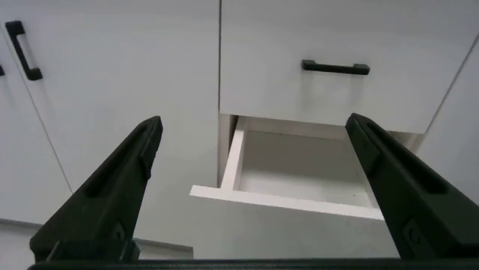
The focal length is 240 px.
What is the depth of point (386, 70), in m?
0.37
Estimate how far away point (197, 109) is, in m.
0.44
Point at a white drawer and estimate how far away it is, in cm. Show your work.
Position in the image: (406, 37)
Endpoints: (221, 66), (459, 66)
Apparent size = 459 - 221 = 238 px
True size: about 35.7 cm
Distance = focal length * true size / apparent size = 240 * 35.7 / 238 = 36.0 cm
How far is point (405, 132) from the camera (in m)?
0.44
